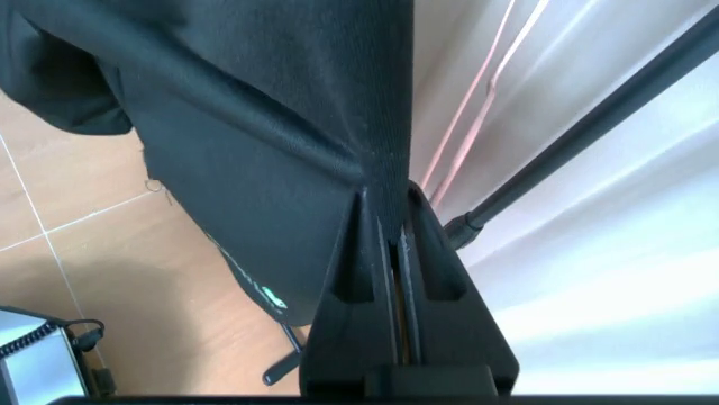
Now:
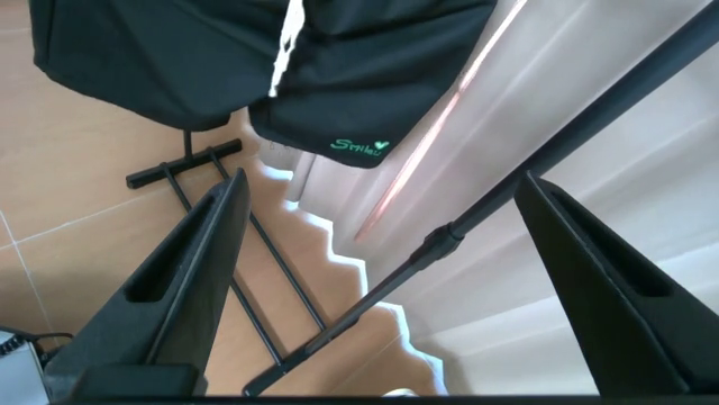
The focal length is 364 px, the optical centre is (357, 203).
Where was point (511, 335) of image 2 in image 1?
[531, 326]
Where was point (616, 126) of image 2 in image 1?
[645, 111]
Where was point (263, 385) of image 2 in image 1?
[285, 369]
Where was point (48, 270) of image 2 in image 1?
[76, 259]
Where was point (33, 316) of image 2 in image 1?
[63, 303]
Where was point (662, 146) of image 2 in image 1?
[697, 132]
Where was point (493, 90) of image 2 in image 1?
[514, 75]
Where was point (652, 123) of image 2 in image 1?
[686, 106]
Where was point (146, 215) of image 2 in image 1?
[167, 205]
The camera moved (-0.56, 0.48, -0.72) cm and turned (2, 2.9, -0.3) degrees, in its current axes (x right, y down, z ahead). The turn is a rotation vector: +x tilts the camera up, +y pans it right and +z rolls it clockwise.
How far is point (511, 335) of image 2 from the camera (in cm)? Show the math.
Same point in image 1: (531, 326)
Lens distortion: small
Without the rotation = (531, 326) rotated by (-2, -2.9, 0.3) degrees = (510, 338)
Shift in y = 338 - 335 = 3 px, too small to triangulate
Estimated depth ~ 82.5 cm
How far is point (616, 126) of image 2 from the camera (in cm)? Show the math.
Same point in image 1: (645, 111)
Lens distortion: small
Without the rotation = (645, 111) rotated by (-2, -2.9, 0.3) degrees = (615, 129)
Shift in y = 129 - 126 = 3 px, too small to triangulate
Estimated depth ~ 49.9 cm
